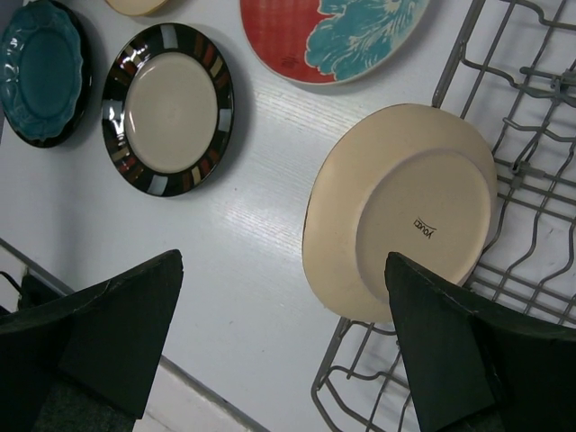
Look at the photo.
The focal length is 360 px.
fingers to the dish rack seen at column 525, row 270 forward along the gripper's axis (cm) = 10
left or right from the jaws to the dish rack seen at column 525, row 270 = right
